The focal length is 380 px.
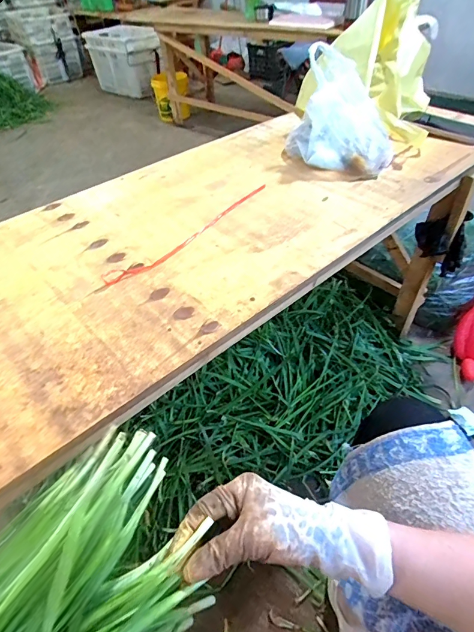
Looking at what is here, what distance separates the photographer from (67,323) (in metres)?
0.453

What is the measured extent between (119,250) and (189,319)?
185 millimetres

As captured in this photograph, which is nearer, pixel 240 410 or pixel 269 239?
pixel 269 239

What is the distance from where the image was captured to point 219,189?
65.7 cm

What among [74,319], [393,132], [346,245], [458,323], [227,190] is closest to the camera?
[74,319]

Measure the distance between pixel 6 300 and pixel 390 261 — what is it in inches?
39.67

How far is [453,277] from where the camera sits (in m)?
1.095

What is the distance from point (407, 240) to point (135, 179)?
75.7 centimetres

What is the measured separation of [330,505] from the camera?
0.325 metres

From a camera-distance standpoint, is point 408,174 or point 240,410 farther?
point 240,410

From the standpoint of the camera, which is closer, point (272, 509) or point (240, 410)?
point (272, 509)

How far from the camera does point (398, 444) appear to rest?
43.2 centimetres

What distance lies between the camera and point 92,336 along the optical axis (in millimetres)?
434

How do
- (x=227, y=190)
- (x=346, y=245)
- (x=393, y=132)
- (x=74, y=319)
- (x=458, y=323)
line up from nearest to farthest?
(x=74, y=319), (x=346, y=245), (x=227, y=190), (x=393, y=132), (x=458, y=323)

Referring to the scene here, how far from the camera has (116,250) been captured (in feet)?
1.812

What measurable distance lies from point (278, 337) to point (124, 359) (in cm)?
63.0

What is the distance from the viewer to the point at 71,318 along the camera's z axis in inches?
18.02

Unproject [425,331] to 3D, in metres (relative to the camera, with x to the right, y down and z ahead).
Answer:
(0.584, 0.049, 1.178)

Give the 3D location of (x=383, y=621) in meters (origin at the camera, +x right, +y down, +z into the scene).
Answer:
(0.156, 0.326, 0.405)

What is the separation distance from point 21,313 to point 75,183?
186.6cm

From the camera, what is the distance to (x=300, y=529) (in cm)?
30.0

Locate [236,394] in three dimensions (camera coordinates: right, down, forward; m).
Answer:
(-0.001, 0.186, 0.902)

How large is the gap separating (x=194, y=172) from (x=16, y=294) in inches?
14.94
